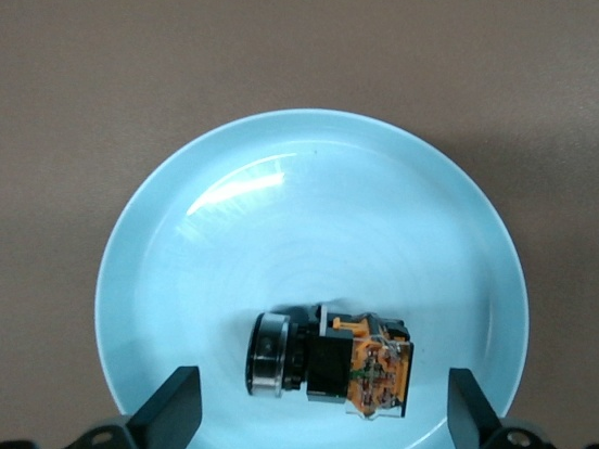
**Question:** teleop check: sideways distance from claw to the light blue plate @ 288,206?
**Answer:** Around 1.7cm to the left.

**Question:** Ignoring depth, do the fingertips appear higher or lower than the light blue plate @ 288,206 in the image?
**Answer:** The fingertips are lower in the image.

